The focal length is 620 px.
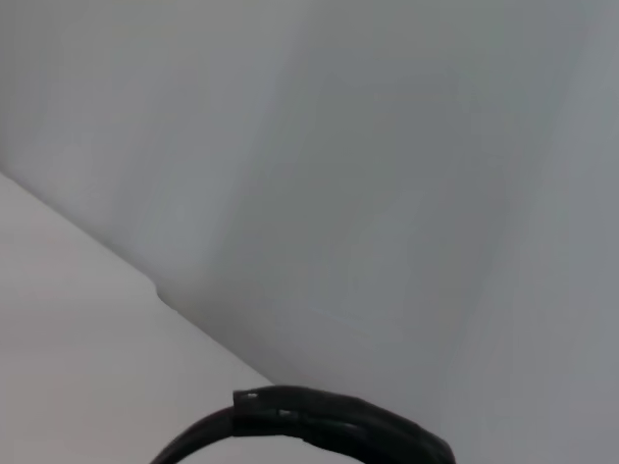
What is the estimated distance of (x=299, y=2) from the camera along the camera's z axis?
575 mm

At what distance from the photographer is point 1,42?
0.896m

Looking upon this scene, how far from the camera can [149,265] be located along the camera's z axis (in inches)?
26.94

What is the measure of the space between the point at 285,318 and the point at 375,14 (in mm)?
278

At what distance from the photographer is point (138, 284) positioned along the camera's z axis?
2.119 ft

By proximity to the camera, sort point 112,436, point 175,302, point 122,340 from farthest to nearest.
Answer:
point 175,302
point 122,340
point 112,436

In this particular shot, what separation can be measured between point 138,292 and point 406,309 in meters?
0.281

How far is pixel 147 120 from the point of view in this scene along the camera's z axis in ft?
2.297

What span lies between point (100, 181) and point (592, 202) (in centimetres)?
55.5

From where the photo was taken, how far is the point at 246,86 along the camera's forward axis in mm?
612

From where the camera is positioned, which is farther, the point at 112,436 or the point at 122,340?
the point at 122,340

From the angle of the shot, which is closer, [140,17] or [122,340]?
[122,340]

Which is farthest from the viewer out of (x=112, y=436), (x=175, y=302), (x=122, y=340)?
(x=175, y=302)

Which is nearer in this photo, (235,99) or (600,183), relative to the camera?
(600,183)

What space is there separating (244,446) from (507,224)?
0.240 metres

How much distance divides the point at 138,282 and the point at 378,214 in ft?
0.922

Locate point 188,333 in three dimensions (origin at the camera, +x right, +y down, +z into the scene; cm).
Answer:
(-11.0, 9.3, 56.5)

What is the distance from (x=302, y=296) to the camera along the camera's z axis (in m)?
0.557

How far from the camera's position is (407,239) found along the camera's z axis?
0.497 m

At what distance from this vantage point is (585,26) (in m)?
0.420

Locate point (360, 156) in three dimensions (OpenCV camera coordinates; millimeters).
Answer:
(44, -65, 528)

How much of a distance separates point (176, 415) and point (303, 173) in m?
0.242

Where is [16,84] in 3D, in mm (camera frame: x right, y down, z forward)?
(-406, -205, 868)
